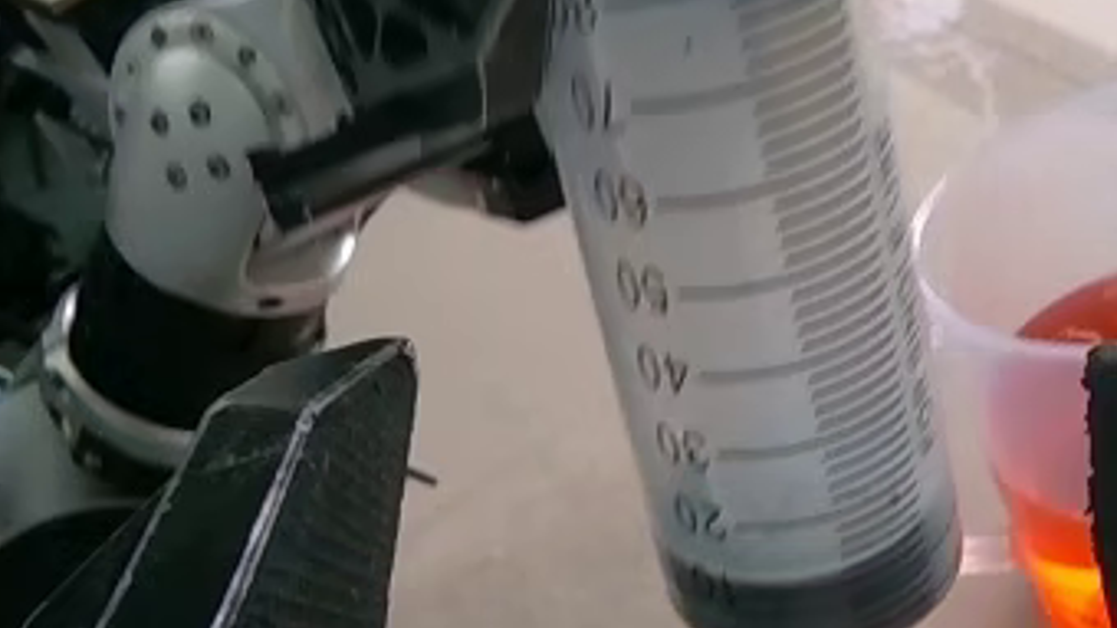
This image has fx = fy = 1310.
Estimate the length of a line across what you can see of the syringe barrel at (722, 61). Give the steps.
Real size ≈ 4.1 cm
Endpoints: (539, 115), (864, 20)
Size in the image = √((864 - 539)² + (115 - 20)²) = 339 px
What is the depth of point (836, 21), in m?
0.154
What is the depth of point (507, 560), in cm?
41.2
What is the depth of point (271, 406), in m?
0.080
